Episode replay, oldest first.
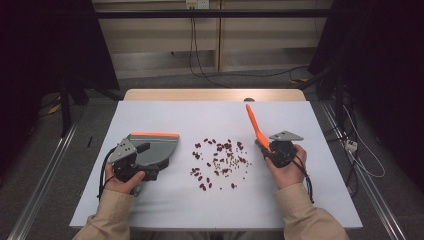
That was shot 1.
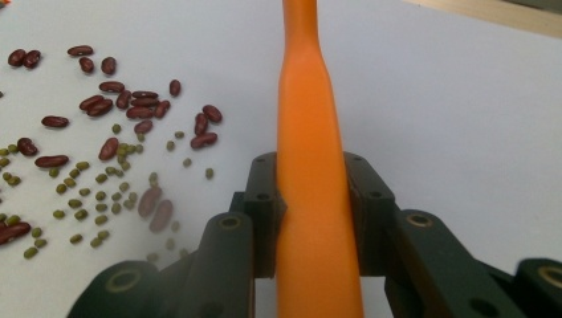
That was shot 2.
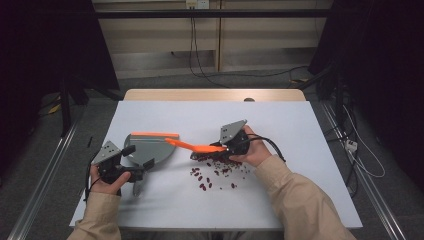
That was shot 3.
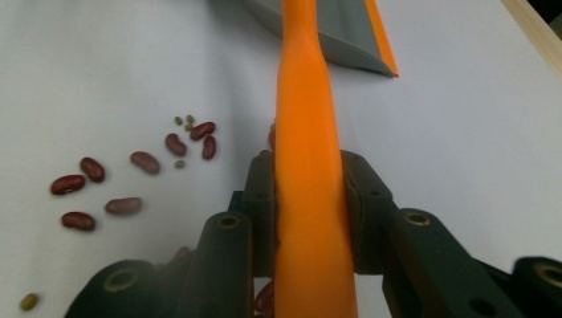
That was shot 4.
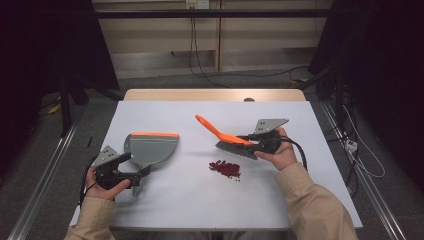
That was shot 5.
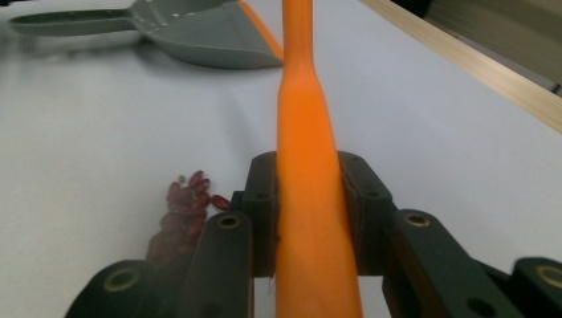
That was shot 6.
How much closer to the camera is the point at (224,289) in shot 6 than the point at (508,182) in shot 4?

0.146m.

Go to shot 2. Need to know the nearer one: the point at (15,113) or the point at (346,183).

The point at (346,183).

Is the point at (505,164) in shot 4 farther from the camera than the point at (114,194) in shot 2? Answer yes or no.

Yes.

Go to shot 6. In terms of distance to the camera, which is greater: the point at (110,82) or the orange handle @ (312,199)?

The point at (110,82).

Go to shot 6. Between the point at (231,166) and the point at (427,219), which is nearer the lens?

The point at (427,219).

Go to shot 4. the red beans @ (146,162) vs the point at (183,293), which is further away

The red beans @ (146,162).

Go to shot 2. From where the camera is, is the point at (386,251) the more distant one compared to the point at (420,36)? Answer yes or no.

No.

